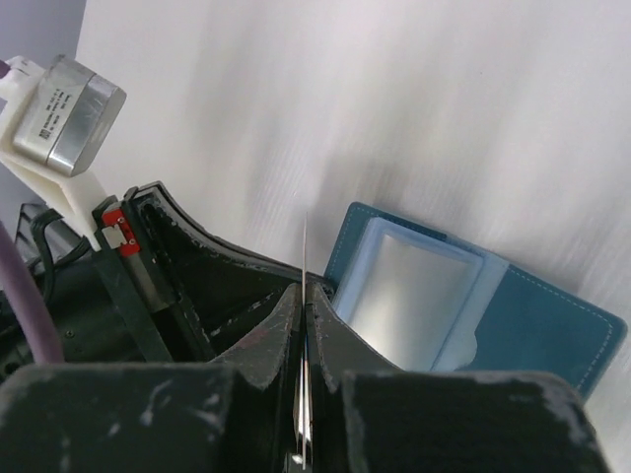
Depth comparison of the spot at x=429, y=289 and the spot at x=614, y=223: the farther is the spot at x=429, y=289.
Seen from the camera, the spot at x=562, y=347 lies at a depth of 18 cm.
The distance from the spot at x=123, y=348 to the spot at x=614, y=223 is 24 cm.
